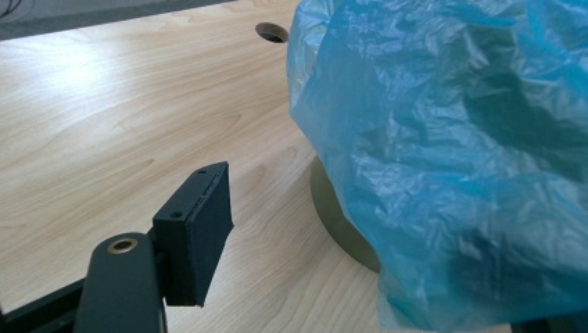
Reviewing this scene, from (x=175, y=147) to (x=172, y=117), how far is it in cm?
3.7

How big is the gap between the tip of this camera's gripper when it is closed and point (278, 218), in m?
0.14

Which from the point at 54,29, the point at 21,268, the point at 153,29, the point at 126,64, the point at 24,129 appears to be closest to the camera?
the point at 21,268

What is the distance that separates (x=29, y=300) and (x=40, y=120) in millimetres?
143

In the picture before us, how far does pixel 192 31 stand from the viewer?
371mm

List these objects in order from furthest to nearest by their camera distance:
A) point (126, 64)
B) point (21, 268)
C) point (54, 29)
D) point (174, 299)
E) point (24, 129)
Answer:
point (54, 29) > point (126, 64) > point (24, 129) > point (21, 268) > point (174, 299)

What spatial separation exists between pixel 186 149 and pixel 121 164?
0.171 ft

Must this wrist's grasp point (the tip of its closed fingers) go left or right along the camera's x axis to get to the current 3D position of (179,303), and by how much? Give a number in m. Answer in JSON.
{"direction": "left", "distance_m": 0.037}

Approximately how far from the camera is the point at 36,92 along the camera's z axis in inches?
10.04

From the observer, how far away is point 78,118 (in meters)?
0.25

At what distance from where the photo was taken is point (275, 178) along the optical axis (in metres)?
0.28

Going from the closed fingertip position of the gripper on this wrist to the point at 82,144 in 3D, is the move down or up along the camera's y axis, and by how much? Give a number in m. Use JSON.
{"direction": "up", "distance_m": 0.025}

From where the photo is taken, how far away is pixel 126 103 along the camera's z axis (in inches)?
10.85

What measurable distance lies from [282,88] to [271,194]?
14.9cm

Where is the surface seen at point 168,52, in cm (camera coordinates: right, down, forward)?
(-14.1, -12.8, 33.5)

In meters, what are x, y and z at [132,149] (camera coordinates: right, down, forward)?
(-0.134, -0.015, 0.249)

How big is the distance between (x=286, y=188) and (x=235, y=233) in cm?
6.4

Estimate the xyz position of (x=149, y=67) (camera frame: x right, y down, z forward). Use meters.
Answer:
(-0.151, -0.103, 0.311)

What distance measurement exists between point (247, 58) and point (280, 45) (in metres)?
0.07

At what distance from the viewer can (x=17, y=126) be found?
23.2cm

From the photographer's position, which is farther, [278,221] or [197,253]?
[278,221]

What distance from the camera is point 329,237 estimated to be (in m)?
0.26

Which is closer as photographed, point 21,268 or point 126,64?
point 21,268

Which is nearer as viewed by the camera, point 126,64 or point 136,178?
point 136,178

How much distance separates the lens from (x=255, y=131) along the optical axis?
11.88 inches

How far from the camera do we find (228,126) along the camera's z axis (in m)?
0.29

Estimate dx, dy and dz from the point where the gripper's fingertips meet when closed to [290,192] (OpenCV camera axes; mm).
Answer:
(-13, 15, 157)
